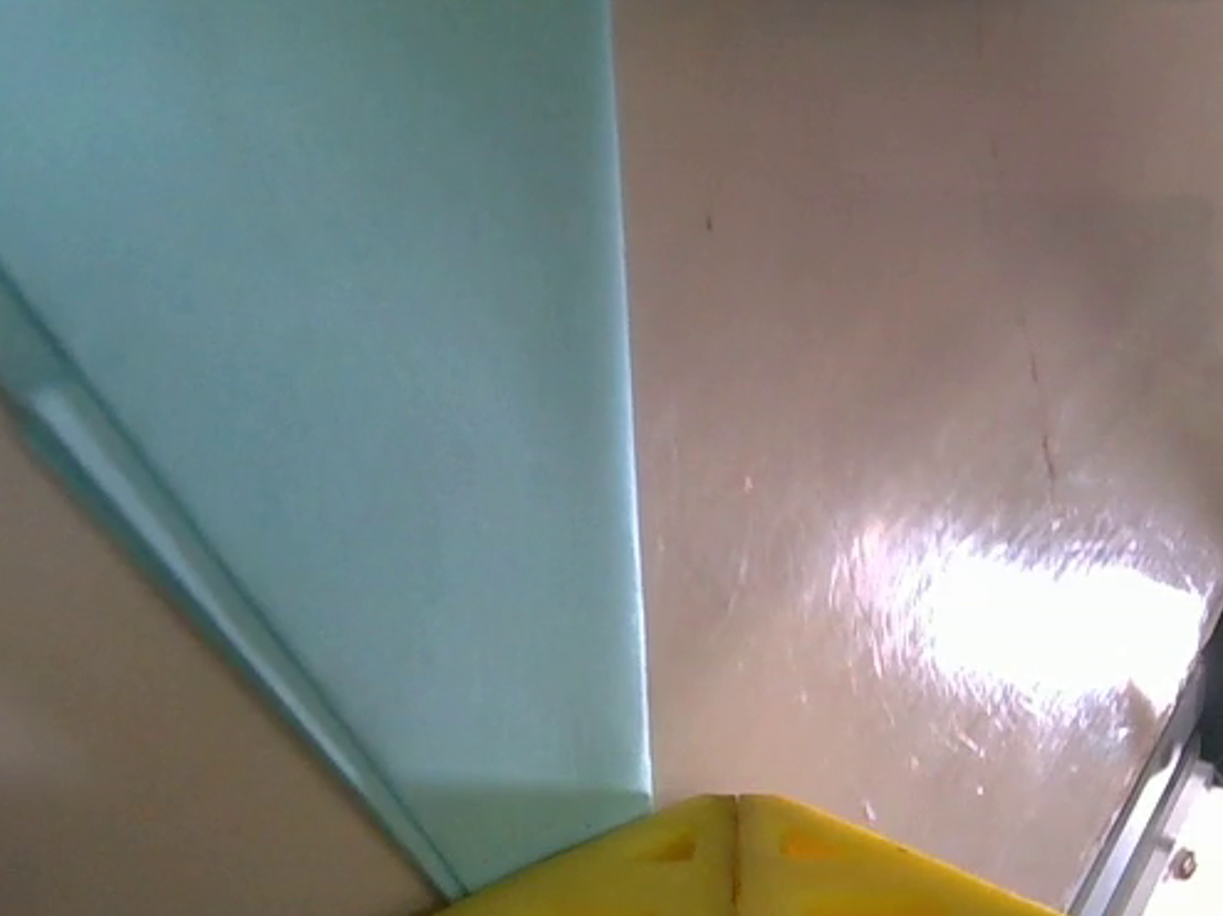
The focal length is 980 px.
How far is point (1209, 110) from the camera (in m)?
0.175
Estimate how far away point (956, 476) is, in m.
0.127
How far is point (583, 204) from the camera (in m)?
0.070
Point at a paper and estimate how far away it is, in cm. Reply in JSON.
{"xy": [300, 315], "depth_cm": 5.6}
